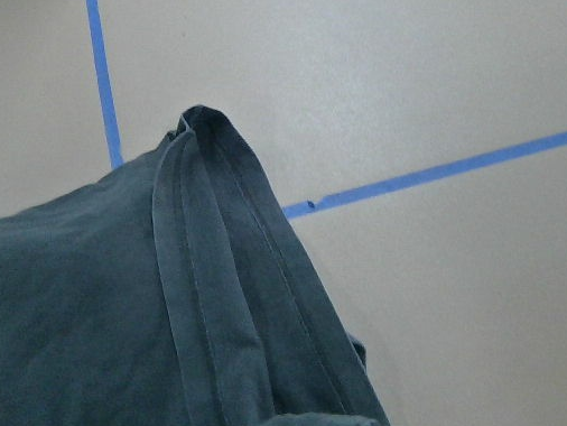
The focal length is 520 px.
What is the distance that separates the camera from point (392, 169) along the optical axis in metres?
0.374

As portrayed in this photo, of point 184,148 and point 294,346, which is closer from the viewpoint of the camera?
point 294,346

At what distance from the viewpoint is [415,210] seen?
0.360 metres

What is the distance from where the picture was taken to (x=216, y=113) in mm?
375

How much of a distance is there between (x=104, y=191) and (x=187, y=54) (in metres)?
0.144

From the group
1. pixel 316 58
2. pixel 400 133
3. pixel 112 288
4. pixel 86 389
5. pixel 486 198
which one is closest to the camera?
pixel 86 389

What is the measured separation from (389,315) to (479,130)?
0.157 meters

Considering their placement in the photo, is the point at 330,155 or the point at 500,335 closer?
the point at 500,335

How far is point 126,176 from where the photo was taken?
1.179 ft

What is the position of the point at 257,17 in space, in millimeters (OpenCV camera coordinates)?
(-23, -170, 444)

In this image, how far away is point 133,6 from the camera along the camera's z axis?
455 millimetres

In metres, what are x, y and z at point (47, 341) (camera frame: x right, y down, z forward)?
(-0.146, 0.080, 0.319)

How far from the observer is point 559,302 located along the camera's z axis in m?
0.331

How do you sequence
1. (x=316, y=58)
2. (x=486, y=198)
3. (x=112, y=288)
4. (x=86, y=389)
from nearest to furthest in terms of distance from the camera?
(x=86, y=389), (x=112, y=288), (x=486, y=198), (x=316, y=58)

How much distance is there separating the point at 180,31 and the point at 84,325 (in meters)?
0.259

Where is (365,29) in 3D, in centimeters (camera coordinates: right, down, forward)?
(6.9, -15.4, 43.3)

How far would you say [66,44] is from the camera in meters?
0.438

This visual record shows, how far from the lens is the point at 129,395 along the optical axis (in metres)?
0.307

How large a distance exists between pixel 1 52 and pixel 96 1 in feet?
0.311

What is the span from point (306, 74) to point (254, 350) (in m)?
0.223

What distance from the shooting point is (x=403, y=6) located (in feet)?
1.453

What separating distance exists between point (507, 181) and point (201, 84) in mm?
241

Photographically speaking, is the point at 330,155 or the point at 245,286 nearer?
the point at 245,286
